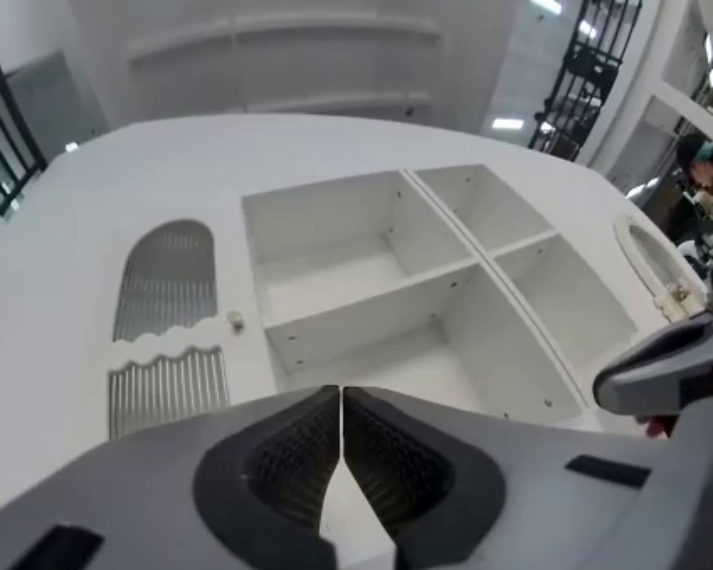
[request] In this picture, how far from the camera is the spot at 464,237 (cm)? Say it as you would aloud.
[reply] forty-eight centimetres
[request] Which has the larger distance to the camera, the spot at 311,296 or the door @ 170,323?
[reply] the spot at 311,296
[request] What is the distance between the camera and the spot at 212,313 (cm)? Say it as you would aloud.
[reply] thirty-four centimetres
